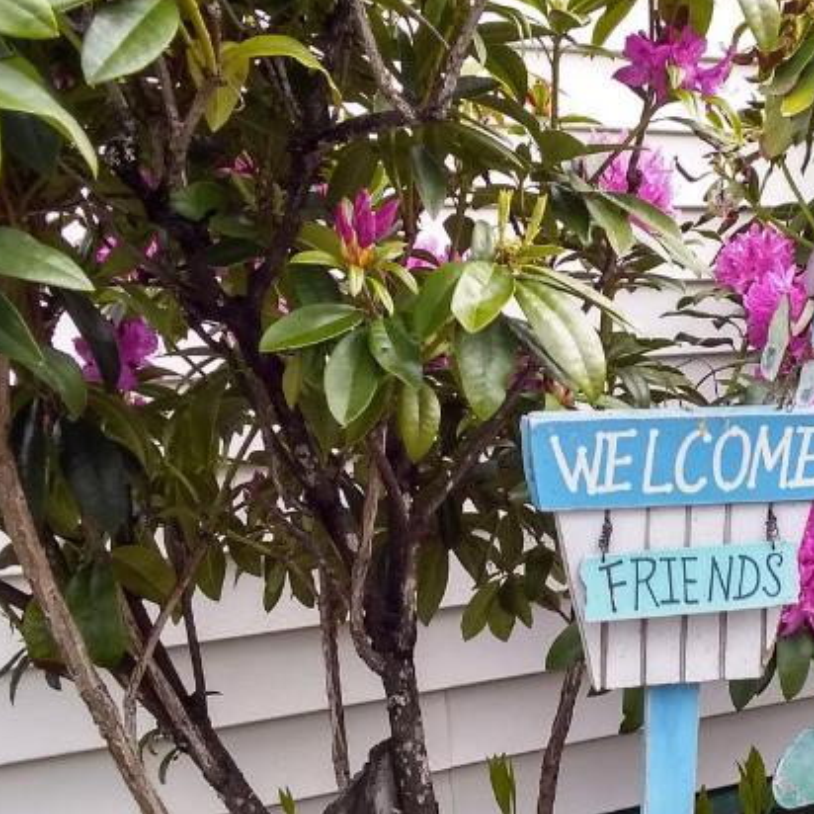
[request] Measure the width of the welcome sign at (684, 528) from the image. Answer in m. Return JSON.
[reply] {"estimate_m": 0.30}
